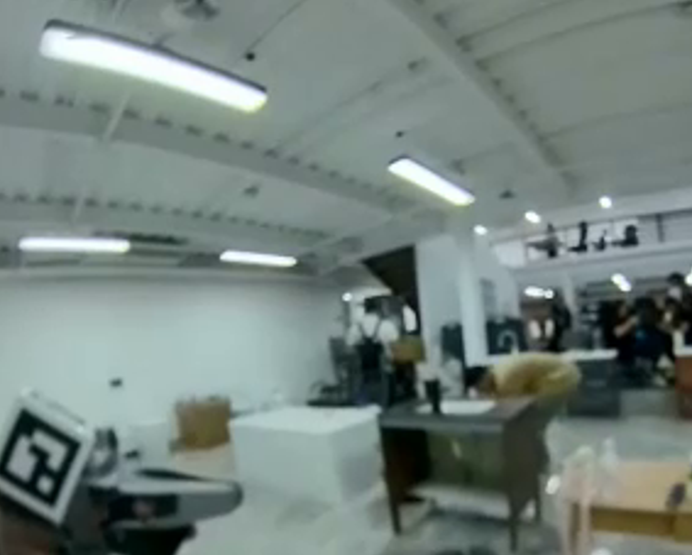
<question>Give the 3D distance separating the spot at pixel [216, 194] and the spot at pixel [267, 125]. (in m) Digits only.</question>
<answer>1.44</answer>
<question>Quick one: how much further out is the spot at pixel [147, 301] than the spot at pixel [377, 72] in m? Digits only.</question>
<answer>3.46</answer>
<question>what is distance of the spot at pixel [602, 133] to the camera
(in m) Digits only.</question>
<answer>2.85</answer>
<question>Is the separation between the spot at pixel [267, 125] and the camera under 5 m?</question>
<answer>yes</answer>
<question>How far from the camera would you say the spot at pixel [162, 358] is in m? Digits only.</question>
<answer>5.80</answer>
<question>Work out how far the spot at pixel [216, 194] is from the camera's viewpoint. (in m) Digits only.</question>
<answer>4.21</answer>
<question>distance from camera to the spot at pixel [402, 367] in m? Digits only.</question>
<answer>5.27</answer>
